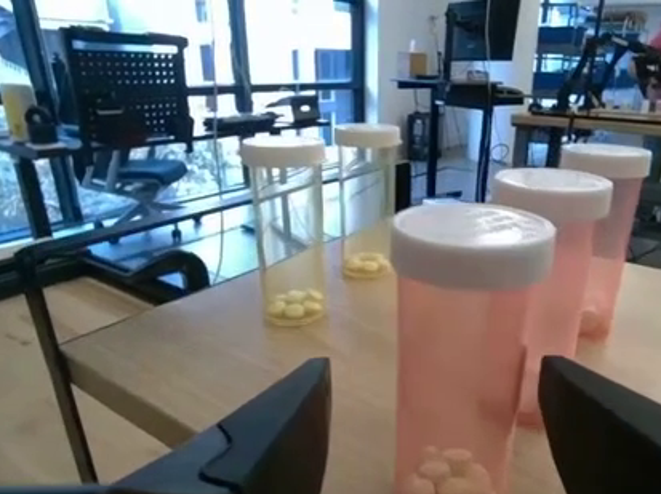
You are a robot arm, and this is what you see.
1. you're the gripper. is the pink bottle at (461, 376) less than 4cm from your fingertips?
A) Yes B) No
A)
